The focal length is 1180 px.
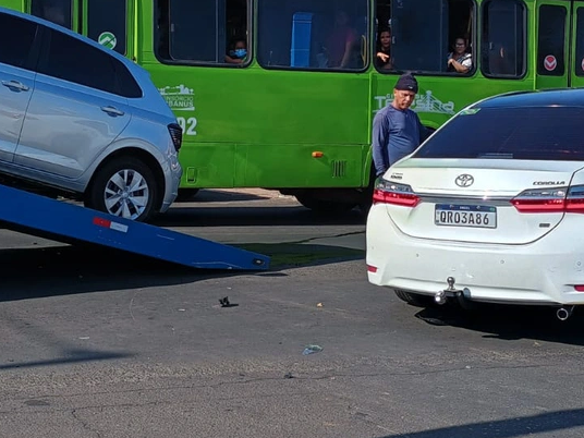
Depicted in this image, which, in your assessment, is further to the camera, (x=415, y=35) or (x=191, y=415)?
(x=415, y=35)

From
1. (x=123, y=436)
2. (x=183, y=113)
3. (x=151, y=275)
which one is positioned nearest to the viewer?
(x=123, y=436)

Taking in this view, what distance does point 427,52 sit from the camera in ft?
53.9

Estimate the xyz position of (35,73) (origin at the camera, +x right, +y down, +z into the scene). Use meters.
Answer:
(-2.16, -1.22, 9.89)

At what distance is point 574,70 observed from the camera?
1778cm

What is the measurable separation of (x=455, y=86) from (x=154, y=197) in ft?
22.3

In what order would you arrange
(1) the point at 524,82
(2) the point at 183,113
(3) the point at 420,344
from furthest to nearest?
(1) the point at 524,82
(2) the point at 183,113
(3) the point at 420,344

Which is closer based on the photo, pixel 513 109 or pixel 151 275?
pixel 513 109

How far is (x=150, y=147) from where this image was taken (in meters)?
10.8

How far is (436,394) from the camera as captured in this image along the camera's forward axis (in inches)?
256

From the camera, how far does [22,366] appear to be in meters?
6.92

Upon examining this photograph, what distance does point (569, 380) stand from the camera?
6907 millimetres

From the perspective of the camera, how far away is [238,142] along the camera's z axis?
14832 mm

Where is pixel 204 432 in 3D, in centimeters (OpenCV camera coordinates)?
(-42, 102, 569)

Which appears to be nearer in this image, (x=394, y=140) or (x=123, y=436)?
(x=123, y=436)

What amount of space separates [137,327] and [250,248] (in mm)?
4427

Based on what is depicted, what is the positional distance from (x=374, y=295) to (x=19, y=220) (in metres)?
2.88

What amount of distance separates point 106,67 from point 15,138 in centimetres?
121

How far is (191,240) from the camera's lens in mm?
10384

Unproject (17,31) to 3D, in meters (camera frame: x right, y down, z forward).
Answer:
(-2.29, -1.57, 9.81)

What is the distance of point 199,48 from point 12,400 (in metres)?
8.99

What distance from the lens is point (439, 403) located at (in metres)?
6.31

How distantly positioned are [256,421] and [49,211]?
386cm
